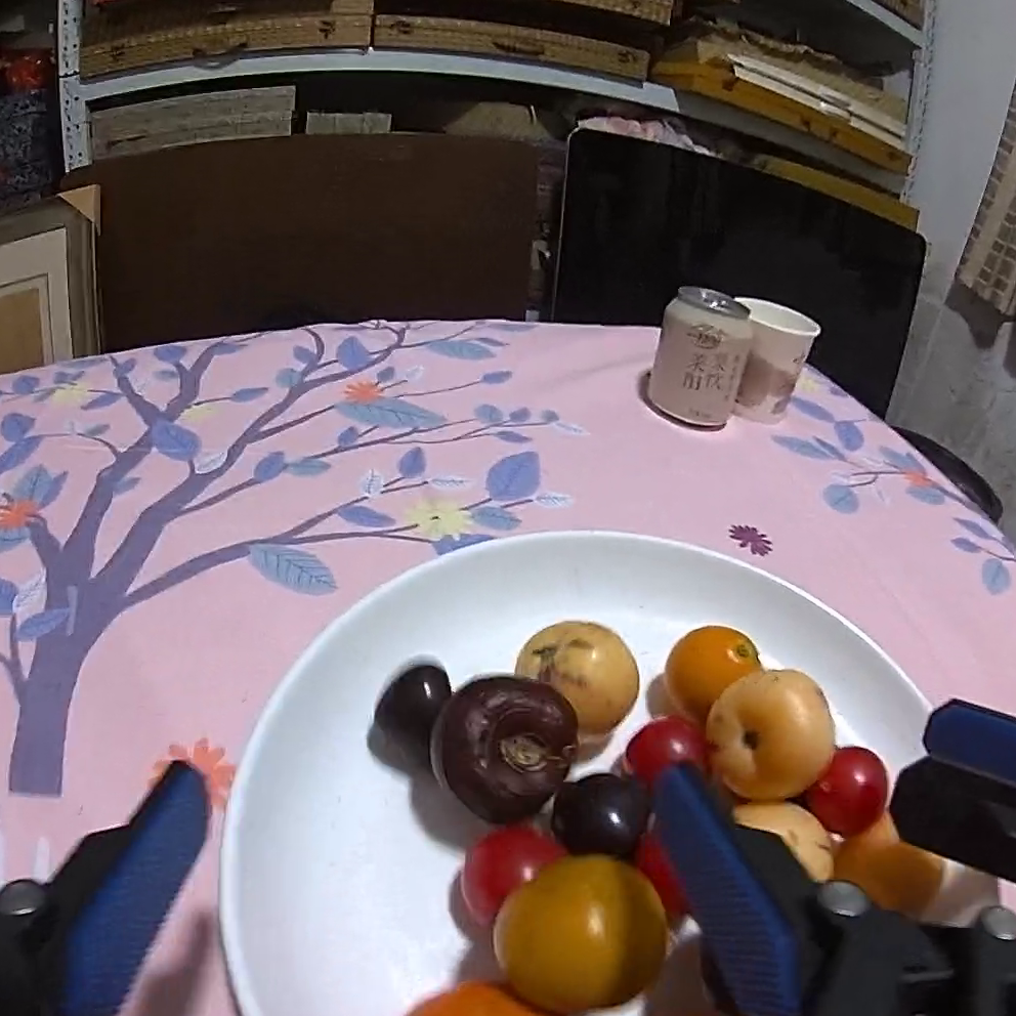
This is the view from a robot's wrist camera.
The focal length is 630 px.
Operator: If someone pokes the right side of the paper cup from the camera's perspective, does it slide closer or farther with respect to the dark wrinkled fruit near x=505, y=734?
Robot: closer
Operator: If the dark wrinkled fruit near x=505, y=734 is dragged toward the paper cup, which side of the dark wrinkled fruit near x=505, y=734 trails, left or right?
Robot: left
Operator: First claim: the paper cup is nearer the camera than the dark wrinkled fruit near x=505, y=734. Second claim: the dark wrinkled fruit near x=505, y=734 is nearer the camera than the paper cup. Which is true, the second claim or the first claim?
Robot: the second claim
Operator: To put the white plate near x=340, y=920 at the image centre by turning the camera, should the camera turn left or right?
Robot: left
